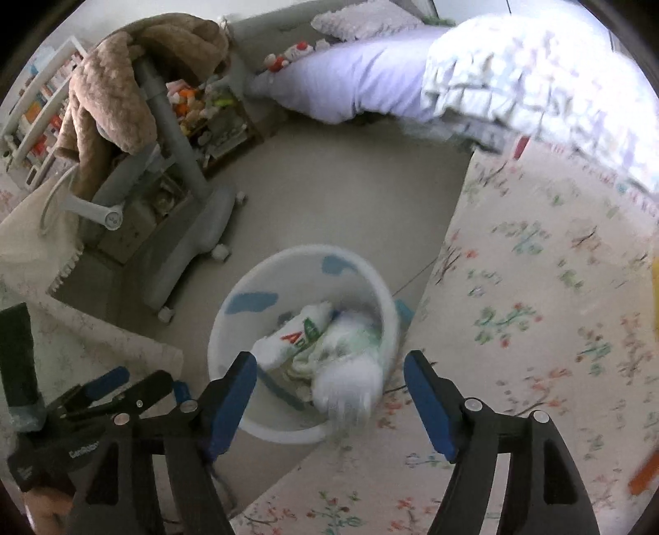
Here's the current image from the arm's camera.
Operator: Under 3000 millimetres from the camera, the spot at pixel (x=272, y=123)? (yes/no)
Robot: yes
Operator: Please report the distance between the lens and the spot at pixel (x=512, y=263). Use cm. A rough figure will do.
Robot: 16 centimetres.
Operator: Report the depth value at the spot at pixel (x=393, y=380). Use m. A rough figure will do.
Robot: About 0.16 metres.
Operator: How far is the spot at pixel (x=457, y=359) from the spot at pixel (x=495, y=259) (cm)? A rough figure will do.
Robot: They're about 9 centimetres apart.
